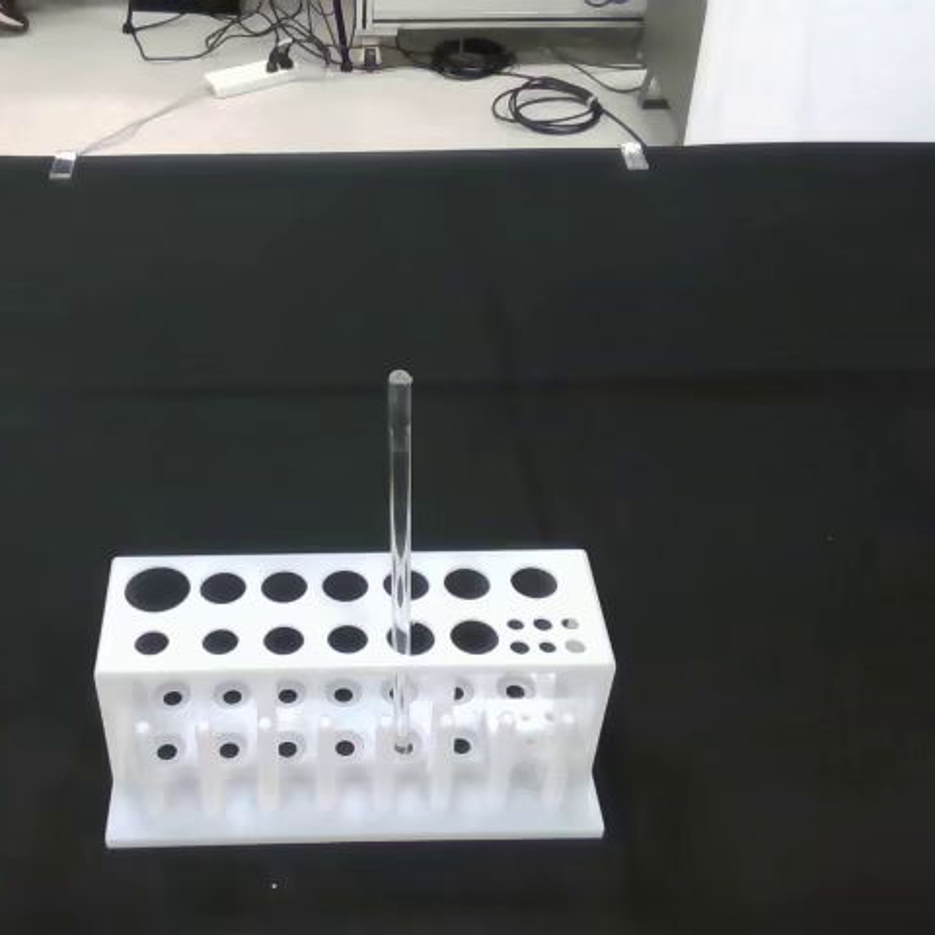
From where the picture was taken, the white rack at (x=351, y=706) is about 54.0 centimeters away.
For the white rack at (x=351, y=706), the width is 13.2 centimeters.
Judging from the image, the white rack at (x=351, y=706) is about 22.8 centimeters long.
